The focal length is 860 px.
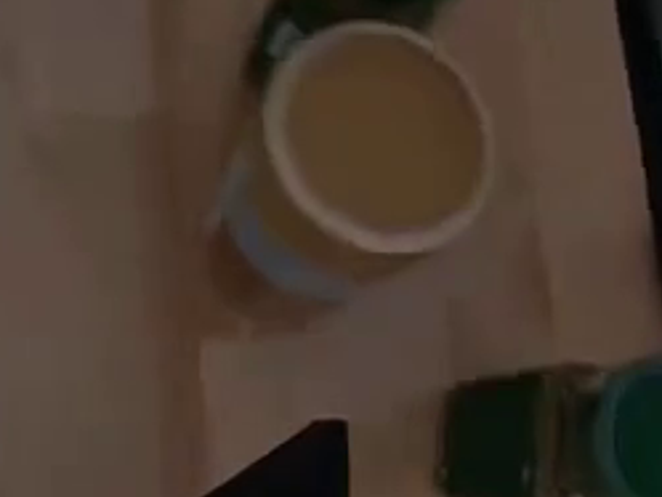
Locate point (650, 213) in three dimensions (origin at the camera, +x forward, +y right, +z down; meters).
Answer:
(0.367, 0.141, -0.015)

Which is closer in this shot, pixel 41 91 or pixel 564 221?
pixel 41 91

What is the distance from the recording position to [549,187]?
1.166 feet

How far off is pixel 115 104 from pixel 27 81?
0.028 m

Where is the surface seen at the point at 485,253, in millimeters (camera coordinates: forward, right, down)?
(339, 62, 2)

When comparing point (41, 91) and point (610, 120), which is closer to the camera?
point (41, 91)

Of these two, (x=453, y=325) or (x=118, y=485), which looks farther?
(x=453, y=325)

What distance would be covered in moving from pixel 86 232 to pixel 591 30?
23.2 centimetres

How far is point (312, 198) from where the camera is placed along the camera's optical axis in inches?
7.90

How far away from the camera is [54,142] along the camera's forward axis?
0.993ft

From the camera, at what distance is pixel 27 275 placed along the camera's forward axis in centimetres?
29.1

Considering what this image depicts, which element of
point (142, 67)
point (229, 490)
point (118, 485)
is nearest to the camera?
point (229, 490)

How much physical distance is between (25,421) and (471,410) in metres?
0.145

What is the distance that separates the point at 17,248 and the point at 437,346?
0.489 ft

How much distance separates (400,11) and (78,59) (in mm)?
126

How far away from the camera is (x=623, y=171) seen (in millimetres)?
368

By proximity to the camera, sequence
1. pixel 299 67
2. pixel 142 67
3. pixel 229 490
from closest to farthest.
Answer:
1. pixel 229 490
2. pixel 299 67
3. pixel 142 67

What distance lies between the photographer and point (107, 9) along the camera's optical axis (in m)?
0.318

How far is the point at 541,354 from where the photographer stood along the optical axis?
337 millimetres

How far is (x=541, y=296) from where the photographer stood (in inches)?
13.48

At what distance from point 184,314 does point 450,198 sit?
0.124 meters

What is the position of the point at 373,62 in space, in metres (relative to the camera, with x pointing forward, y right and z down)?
(0.213, 0.011, -0.045)

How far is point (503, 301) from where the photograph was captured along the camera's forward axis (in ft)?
1.105
